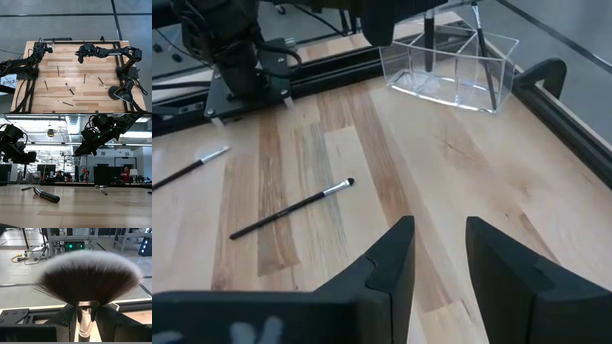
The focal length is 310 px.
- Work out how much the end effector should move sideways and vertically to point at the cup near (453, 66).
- Right by 43 millimeters, up by 44 millimeters.
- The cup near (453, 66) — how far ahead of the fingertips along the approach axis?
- 325 millimeters.
